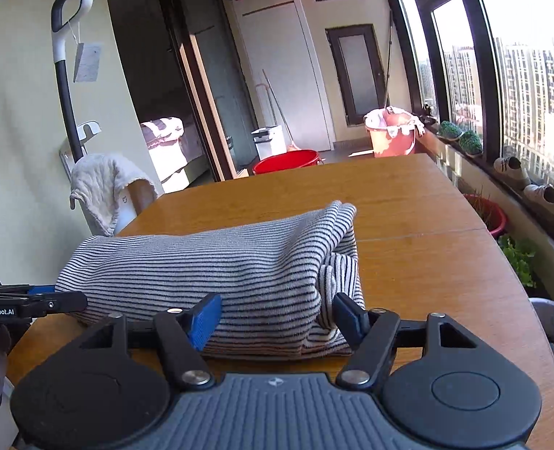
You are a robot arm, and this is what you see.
Of the two, point (332,232) and point (124,105), which is closest to the camera? Format: JSON
Answer:
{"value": "point (332,232)"}
distance from point (402,240) to point (424,148)? Report lengths in m. Format: JSON
Answer:
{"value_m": 1.959}
Let me know the depth of point (251,142). Report lengths in m. Format: JSON
Answer:
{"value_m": 2.423}
